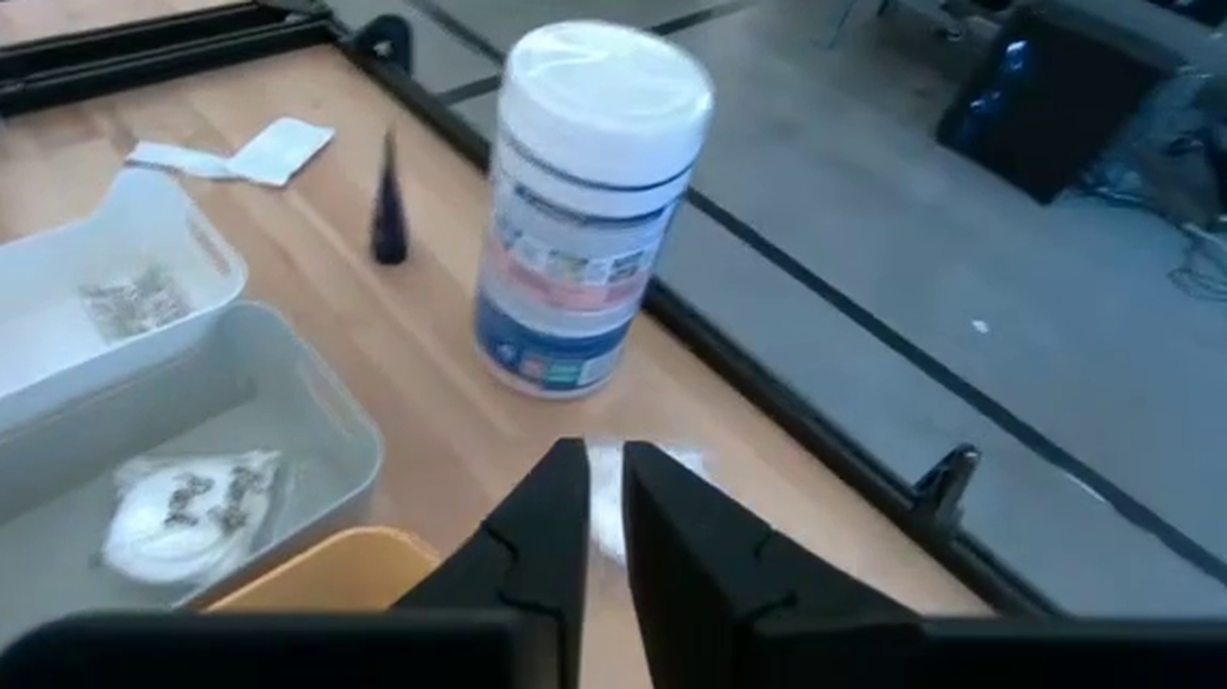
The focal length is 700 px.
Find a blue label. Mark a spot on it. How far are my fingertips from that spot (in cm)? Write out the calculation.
Where the fingertips would meet: at (611, 473), depth ~ 10.9 cm
Blue label: at (564, 364), depth ~ 43.8 cm
Ahead = object depth - fingertip depth = 43.8 - 10.9 = 32.9 cm
Right of the fingertips ~ 0.2 cm
Down from the fingertips ~ -1.3 cm
Total distance = sqrt(ahead**2 + right**2 + down**2) = sqrt(32.9**2 + 0.2**2 + (-1.3)**2) = 32.9 cm
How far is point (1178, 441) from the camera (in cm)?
175.2
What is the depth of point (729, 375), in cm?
50.4
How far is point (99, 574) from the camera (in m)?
0.351
